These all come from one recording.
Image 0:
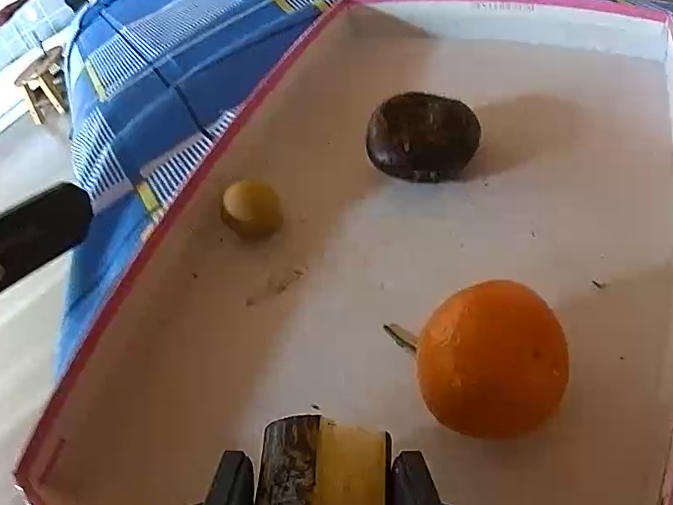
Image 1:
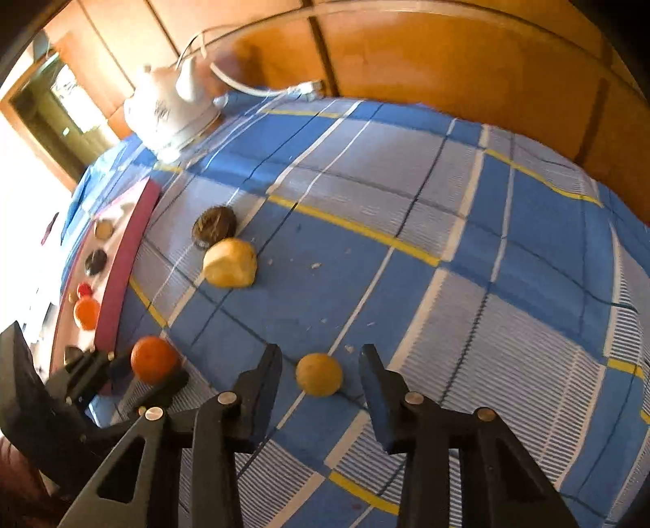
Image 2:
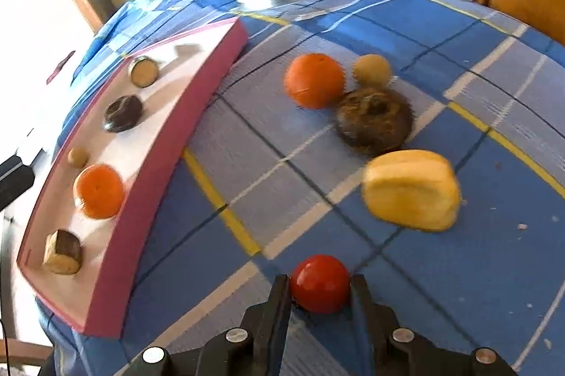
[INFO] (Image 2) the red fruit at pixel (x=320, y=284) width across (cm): 2.6
